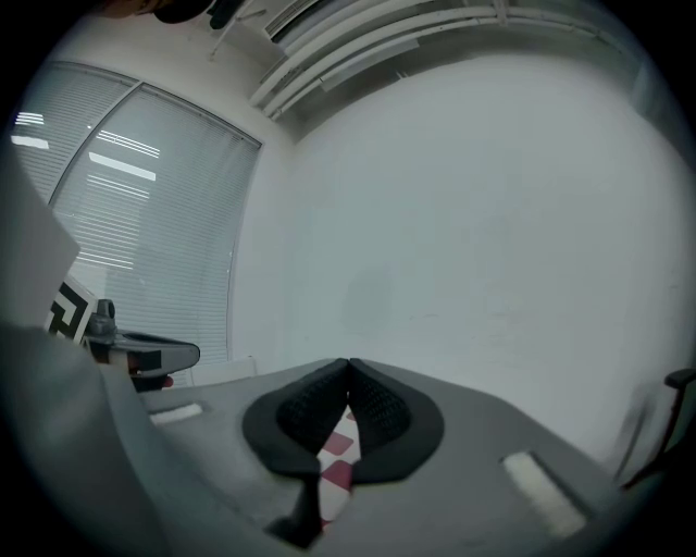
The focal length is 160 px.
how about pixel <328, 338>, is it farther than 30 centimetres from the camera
yes
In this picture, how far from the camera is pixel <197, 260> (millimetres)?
Close to 651 millimetres.
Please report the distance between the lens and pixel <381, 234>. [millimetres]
627 millimetres or so.
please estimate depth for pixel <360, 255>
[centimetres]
Its depth is about 66.9 centimetres.
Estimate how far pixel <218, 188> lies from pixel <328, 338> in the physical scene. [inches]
My estimate is 41.5 inches.
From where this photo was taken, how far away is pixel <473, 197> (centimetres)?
44.2 centimetres or so.
